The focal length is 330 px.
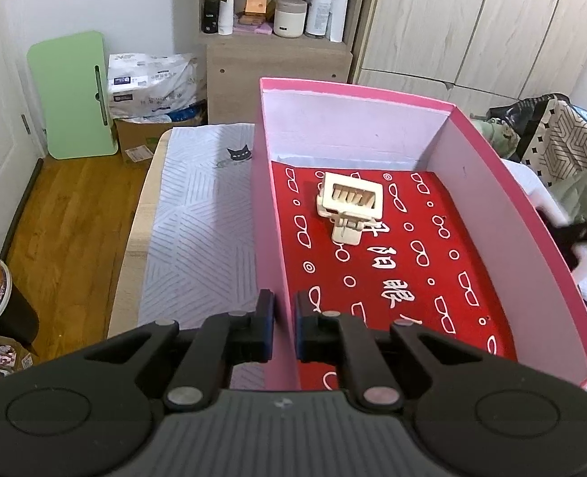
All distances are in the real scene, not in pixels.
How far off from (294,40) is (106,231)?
941 mm

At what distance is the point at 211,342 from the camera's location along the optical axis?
8.1 cm

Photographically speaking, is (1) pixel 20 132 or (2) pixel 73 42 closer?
(2) pixel 73 42

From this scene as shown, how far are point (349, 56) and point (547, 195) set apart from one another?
746 mm

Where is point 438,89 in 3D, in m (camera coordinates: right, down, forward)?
(0.520, -0.519, 1.033)

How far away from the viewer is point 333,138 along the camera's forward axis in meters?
0.306

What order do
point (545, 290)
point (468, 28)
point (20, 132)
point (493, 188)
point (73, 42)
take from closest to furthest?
1. point (545, 290)
2. point (493, 188)
3. point (468, 28)
4. point (73, 42)
5. point (20, 132)

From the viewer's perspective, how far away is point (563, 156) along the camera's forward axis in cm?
70.6

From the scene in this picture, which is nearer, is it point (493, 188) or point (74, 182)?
point (493, 188)

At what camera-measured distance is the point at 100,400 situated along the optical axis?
5.4 centimetres

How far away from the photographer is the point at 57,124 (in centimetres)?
117.2

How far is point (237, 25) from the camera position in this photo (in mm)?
908

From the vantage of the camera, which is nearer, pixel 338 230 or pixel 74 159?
pixel 338 230

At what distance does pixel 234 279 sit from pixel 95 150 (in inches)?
55.84

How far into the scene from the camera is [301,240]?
10.38 inches

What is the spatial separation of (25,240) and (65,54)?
2.502ft

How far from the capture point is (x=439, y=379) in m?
0.064

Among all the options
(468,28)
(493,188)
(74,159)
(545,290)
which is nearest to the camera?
(545,290)

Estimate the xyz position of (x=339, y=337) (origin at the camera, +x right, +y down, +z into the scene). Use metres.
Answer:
(0.013, 0.027, 0.088)

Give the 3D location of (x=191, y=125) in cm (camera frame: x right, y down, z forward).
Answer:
(-38.1, -42.2, 117.4)

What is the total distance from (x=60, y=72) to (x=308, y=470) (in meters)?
1.530

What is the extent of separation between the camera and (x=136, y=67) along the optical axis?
0.961 metres

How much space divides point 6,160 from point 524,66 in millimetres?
2122
